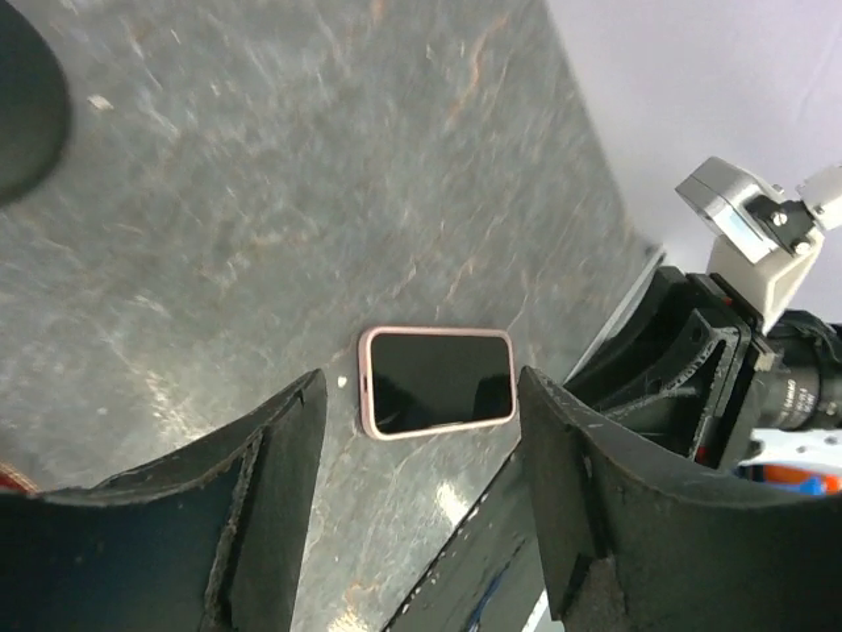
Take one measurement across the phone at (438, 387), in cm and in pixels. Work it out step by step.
Actual size ≈ 7.6 cm
Endpoints: (438, 328), (438, 432)
Size in the image = 432 - 328 = 104 px
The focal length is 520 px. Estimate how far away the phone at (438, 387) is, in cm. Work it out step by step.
Depth = focal length · actual size / size in the image = 520 · 7.6 / 104 = 38.0 cm
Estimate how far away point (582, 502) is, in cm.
8.6
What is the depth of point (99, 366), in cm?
24.7
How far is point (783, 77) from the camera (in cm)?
52.6
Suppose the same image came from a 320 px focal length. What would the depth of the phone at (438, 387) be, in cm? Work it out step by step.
Depth = focal length · actual size / size in the image = 320 · 7.6 / 104 = 23.4 cm
